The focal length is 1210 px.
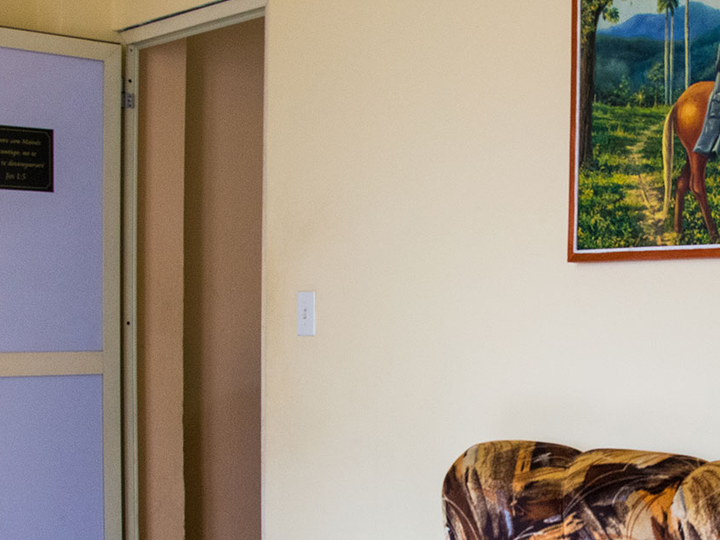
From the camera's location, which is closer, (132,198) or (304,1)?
(304,1)

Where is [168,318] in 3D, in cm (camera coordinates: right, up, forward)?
(-68, -18, 451)

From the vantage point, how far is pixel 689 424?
2559mm

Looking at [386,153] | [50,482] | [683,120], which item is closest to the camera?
[683,120]

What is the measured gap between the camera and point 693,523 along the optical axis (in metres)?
2.15

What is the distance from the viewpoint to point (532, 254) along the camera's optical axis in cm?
293

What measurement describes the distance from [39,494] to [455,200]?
1878 millimetres

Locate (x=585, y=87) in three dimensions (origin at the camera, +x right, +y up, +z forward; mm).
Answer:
(519, 421, 2785)

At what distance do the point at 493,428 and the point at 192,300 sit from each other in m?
2.11

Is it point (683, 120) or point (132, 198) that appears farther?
point (132, 198)

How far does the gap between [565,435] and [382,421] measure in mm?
654

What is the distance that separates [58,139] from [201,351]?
103 centimetres

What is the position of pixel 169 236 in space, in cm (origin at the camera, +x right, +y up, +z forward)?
(-68, 11, 455)

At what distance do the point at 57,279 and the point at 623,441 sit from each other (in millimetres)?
2236

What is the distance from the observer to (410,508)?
3.21 meters

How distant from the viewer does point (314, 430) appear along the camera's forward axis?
140 inches

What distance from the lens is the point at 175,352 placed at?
452 centimetres

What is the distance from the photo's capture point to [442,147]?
319 centimetres

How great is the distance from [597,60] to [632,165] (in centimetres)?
27

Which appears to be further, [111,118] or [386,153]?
[111,118]

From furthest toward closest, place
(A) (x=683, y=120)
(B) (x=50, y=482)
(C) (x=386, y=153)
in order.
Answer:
(B) (x=50, y=482) → (C) (x=386, y=153) → (A) (x=683, y=120)

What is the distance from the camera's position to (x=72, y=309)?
425cm

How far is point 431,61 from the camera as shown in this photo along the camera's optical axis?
3.24m
